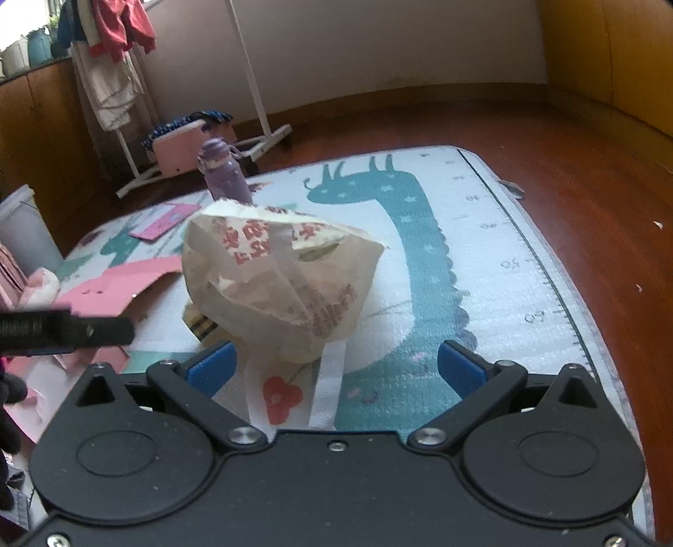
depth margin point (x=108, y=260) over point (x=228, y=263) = 450 millimeters
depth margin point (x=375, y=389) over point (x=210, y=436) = 244 millimeters
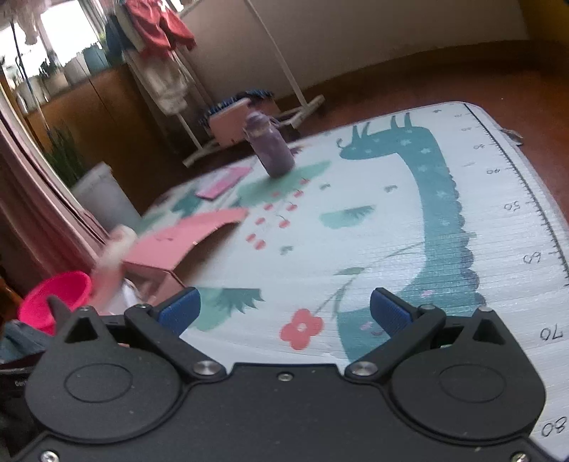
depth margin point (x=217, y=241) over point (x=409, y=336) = 498 millimeters
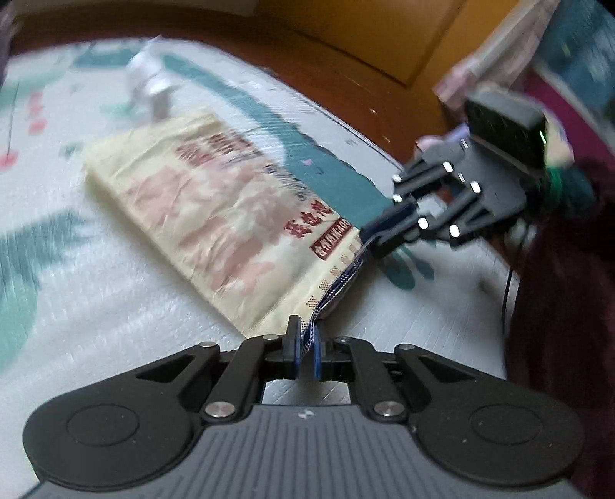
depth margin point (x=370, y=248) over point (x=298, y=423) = 176 millimeters
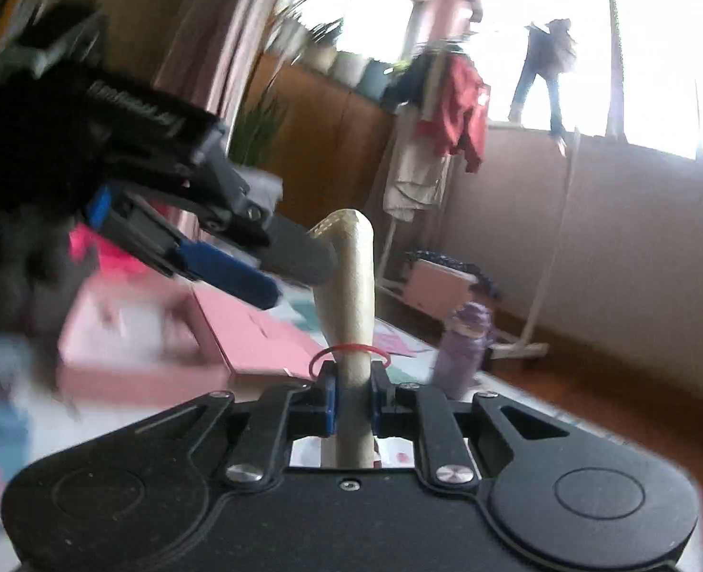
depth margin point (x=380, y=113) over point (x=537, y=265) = 398 millimeters
